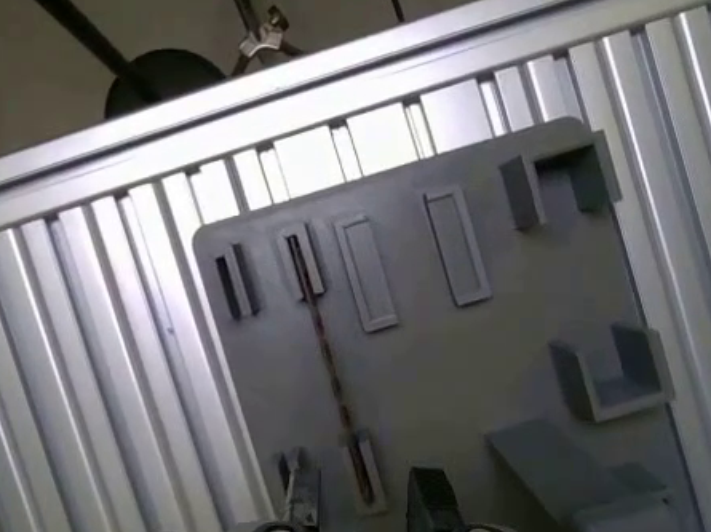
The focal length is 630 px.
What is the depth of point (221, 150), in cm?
32.7
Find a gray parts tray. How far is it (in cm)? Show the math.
Location: (465, 283)
Opposite edges: (251, 434), (642, 325)
Size in the image = sqrt((642 - 251)^2 + (434 - 325)^2) = 406 px
Physical size ≈ 20.1 cm
Depth = focal length * physical size / size in the image = 630 * 20.1 / 406 = 31.2 cm
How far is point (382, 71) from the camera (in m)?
0.32
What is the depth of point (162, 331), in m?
0.34
